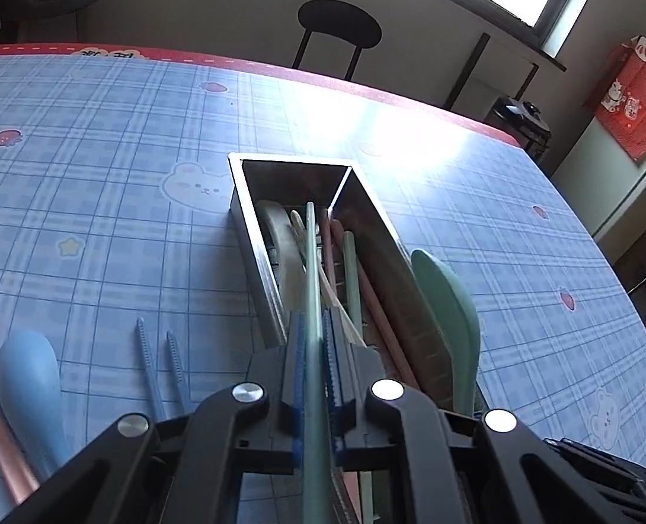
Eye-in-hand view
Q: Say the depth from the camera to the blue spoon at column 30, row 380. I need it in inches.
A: About 5in from the camera.
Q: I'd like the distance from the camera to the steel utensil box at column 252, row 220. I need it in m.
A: I'd say 0.19m.
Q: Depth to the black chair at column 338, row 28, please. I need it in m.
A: 0.88m, roughly.
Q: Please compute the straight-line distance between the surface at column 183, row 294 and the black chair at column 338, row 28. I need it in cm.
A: Approximately 97cm.
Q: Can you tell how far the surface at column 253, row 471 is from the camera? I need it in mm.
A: Estimated at 71mm.
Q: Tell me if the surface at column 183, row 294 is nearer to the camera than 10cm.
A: No
